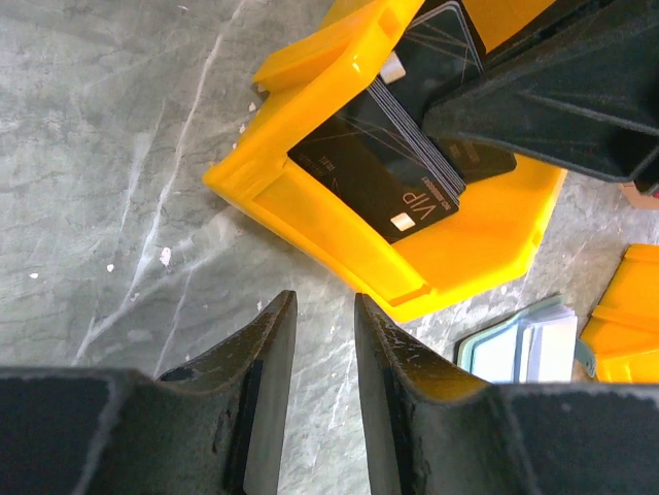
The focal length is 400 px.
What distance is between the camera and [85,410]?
0.032m

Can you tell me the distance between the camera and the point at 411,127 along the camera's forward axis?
0.158 m

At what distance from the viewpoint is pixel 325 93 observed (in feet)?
0.362

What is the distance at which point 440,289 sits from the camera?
173 millimetres

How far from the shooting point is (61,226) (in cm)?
13.7

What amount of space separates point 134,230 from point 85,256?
0.019 m

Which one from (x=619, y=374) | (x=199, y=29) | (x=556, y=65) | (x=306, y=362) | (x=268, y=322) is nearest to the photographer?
(x=268, y=322)

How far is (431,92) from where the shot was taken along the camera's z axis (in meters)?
0.156

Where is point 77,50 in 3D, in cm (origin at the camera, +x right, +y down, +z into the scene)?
(-8.3, -6.6, 13.3)

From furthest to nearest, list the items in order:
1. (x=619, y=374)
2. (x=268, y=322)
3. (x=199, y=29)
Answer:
1. (x=619, y=374)
2. (x=199, y=29)
3. (x=268, y=322)

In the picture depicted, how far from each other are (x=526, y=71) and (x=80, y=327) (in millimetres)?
179

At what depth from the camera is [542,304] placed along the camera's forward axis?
348 millimetres

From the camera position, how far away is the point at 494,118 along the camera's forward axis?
0.150m

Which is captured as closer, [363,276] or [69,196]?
[69,196]

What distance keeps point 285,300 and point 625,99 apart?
13.3 cm

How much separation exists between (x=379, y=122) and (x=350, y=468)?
0.658 feet

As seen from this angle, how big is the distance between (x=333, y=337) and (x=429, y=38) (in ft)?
0.482

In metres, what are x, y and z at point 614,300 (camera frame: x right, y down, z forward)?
(0.302, 0.053, 0.422)

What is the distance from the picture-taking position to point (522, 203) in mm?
172

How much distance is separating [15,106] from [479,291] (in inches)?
7.07

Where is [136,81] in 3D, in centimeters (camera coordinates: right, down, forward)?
(-6.9, -6.1, 14.4)

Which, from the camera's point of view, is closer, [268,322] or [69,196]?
[268,322]
